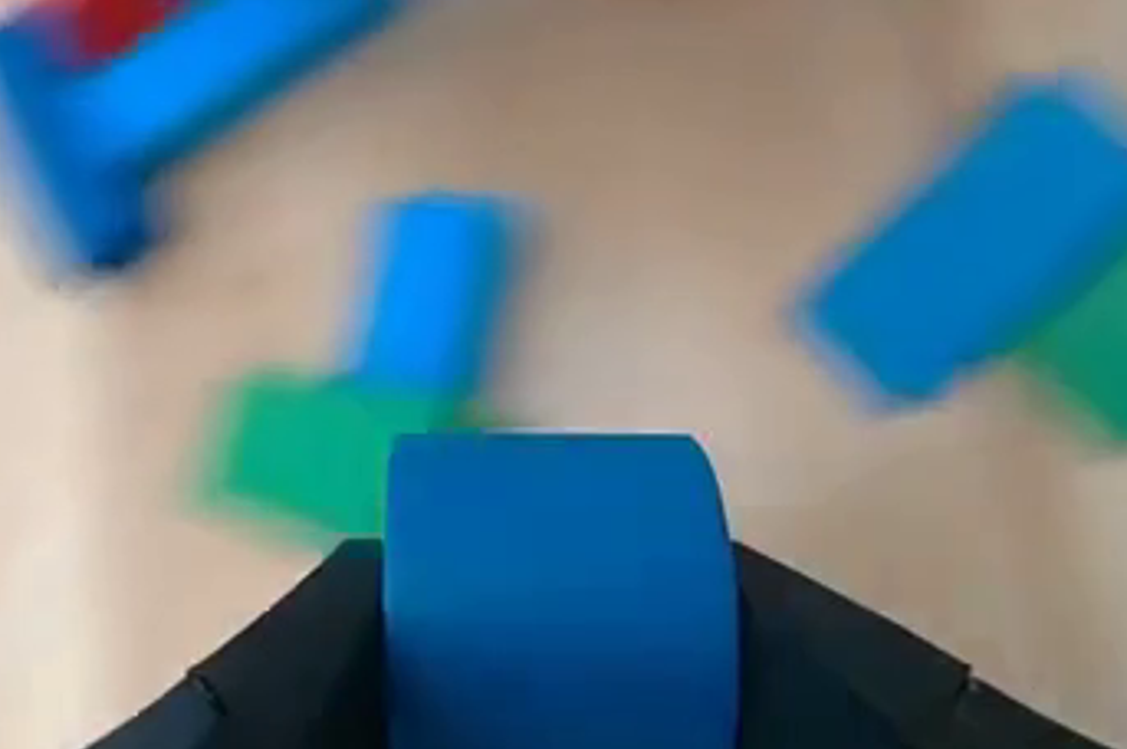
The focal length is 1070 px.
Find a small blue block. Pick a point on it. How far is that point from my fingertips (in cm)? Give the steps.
Where the fingertips would meet: at (534, 612), depth: about 11.0 cm
Small blue block: at (1000, 238), depth: about 18.7 cm
Forward = object depth - fingertip depth = 18.7 - 11.0 = 7.7 cm
Right of the fingertips: about 9.0 cm
Down from the fingertips: about -5.2 cm
Straight-line distance = sqrt(forward^2 + right^2 + down^2) = sqrt(7.7^2 + 9.0^2 + (-5.2)^2) = 12.9 cm
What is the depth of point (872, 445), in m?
0.200
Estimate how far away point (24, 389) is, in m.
0.254
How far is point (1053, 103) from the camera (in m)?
0.182
